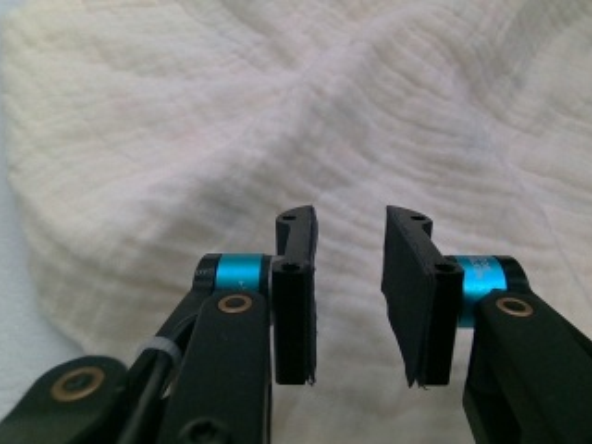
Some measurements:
[request] Quick one: the point at (x=311, y=420) nearer the lens than the point at (x=572, y=32)?
[A] Yes
[B] No
[reply] [A]
[request] Is the point at (x=54, y=76) more than 250 mm from where the picture was taken?
[A] Yes
[B] No
[reply] [B]
[request] how far away is the point at (x=457, y=176) from the camera in this shot
[A] 159 mm
[B] 93 mm
[reply] [A]
[request] how far is the point at (x=76, y=126) from the point at (x=572, y=32) in real life
[A] 127 mm
[B] 249 mm
[C] 490 mm
[D] 64 mm
[reply] [B]
[request] Let me know the depth of the point at (x=552, y=67).
[A] 97 mm
[B] 195 mm
[reply] [B]
[request] Kindly provide the distance between the point at (x=552, y=67) and the point at (x=311, y=420).
[A] 423 mm
[B] 95 mm
[C] 200 mm
[reply] [C]
